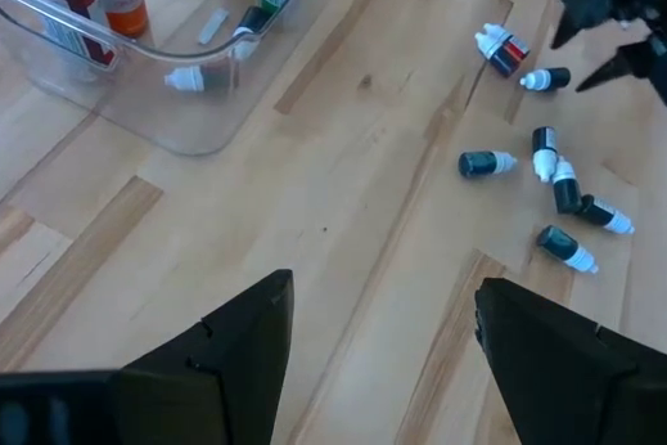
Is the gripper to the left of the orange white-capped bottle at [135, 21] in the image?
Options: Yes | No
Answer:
No
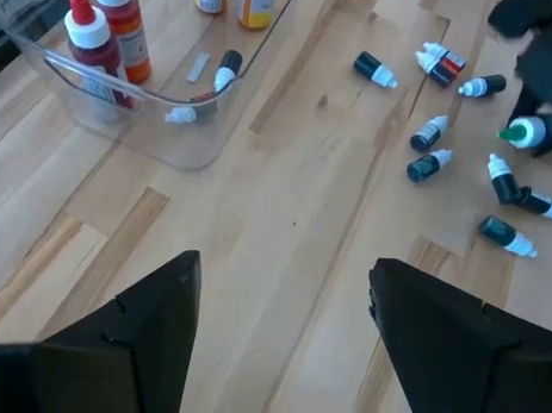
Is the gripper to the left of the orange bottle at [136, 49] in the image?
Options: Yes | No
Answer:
No
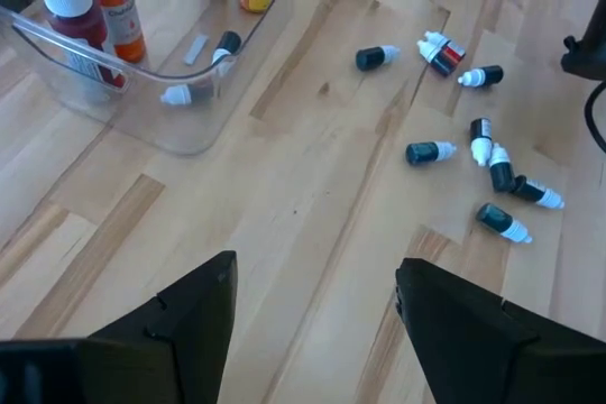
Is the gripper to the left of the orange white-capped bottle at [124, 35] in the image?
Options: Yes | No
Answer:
No
